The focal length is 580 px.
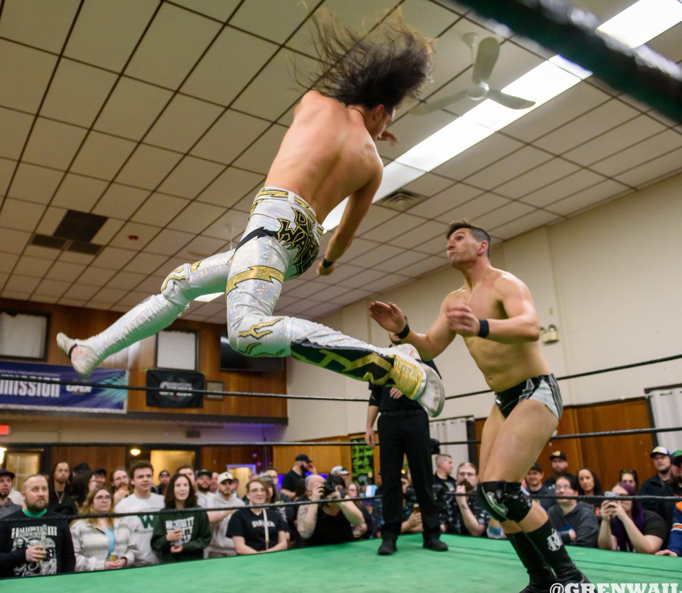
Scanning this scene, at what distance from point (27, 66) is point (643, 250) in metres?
5.64

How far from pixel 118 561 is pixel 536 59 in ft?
13.5

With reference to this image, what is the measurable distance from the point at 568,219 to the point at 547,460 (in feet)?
8.95

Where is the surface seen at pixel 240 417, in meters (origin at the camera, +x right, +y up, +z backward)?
(-1.68, -2.01, -9.71)

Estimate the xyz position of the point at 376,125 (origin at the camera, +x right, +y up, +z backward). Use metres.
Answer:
(0.10, 0.49, -1.66)

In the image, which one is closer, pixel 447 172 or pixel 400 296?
pixel 447 172

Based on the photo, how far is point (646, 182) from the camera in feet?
19.3

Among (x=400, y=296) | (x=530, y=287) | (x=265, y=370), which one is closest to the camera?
(x=530, y=287)

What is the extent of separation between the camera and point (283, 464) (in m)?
10.4

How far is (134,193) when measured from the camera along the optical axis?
5688mm

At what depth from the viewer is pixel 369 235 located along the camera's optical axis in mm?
6868

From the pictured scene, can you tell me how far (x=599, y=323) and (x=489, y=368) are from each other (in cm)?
478

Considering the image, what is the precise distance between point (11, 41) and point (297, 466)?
4.25 m

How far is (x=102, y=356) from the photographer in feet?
5.60

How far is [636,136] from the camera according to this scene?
199 inches

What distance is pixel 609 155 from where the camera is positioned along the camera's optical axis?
5.35m

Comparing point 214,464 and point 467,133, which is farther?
point 214,464

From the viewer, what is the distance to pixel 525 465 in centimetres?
172

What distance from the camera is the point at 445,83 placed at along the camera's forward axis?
4.39m

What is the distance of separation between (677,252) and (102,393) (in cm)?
746

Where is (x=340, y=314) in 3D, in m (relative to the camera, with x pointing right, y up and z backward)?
(-0.01, -0.30, -9.87)

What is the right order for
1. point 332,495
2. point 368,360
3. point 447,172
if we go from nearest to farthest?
point 368,360
point 332,495
point 447,172
